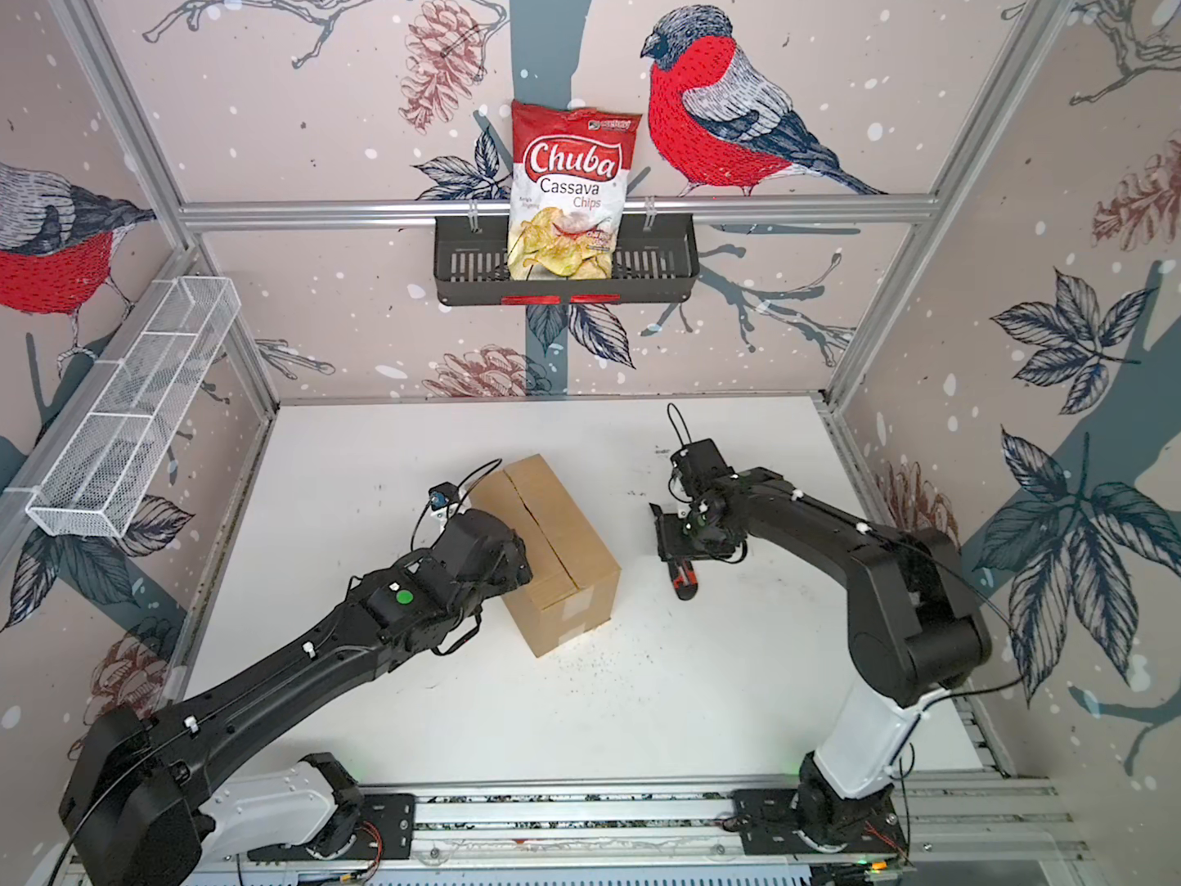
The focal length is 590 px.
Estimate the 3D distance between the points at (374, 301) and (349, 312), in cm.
6.1
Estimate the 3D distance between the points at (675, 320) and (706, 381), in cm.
17.6
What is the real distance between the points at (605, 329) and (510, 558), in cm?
68.1
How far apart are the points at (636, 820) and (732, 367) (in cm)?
84.8
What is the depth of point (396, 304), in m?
1.12
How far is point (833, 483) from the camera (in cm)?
111.7
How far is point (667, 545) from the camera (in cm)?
86.3
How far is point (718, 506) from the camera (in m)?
0.71
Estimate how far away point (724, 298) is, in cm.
111.3
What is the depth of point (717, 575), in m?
0.97
